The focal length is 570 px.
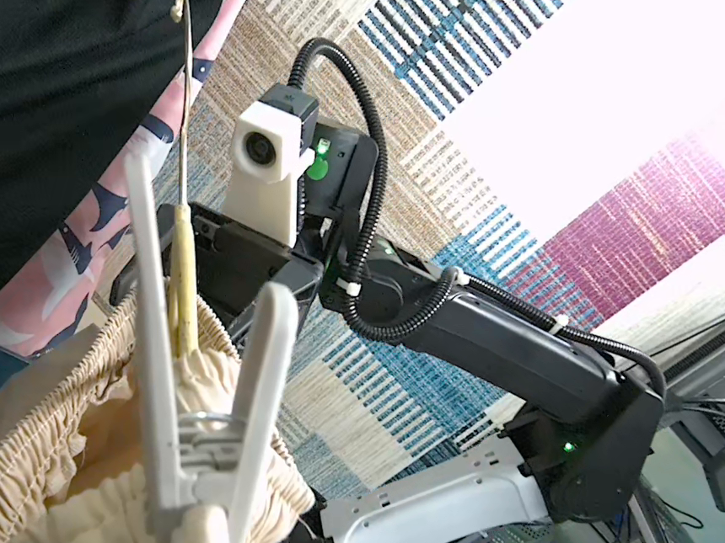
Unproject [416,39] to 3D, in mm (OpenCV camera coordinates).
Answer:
(52, -257, 740)

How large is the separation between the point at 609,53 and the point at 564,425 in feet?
1.42

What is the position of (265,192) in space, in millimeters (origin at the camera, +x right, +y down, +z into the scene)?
(-60, -44, 340)

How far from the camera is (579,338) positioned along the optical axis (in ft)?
1.70

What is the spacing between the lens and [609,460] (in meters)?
0.52

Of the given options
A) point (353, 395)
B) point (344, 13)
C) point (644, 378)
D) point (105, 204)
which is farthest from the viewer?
point (353, 395)

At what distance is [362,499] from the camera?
0.55 meters

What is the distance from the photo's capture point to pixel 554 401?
51.0 cm

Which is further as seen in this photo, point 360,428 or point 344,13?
point 360,428

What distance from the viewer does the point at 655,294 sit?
0.83 meters

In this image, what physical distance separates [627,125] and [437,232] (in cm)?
23.2

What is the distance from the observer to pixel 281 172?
13.01 inches

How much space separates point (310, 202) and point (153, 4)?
0.14m

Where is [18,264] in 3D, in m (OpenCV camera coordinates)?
(-0.236, -0.006, 0.348)

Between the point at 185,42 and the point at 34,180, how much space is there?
0.401 ft

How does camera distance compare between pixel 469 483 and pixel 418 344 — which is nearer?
pixel 418 344

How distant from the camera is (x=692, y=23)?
2.489 feet

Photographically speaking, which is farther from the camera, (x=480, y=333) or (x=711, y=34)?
(x=711, y=34)

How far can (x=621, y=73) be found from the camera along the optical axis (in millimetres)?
765

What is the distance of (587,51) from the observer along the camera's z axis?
75.7cm

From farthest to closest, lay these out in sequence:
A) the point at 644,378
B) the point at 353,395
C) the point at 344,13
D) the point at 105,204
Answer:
the point at 353,395 → the point at 344,13 → the point at 644,378 → the point at 105,204

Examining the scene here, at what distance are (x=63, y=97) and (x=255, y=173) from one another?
0.12 meters

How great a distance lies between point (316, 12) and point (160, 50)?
44.0cm
